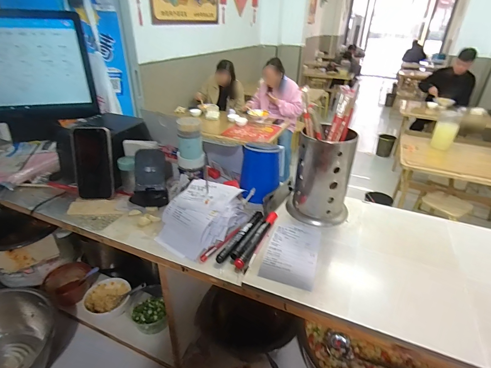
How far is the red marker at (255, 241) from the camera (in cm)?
50.8
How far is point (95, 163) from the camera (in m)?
0.594
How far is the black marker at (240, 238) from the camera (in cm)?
51.8
